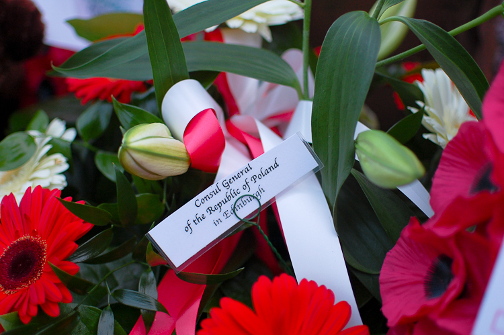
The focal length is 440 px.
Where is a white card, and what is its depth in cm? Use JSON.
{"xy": [223, 197], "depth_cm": 26.0}
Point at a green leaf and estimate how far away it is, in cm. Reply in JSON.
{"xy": [343, 93], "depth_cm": 24.4}
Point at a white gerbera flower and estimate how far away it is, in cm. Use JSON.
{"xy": [441, 107], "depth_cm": 34.0}
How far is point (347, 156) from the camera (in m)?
0.243
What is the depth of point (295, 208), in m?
0.268
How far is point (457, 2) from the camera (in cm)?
49.6
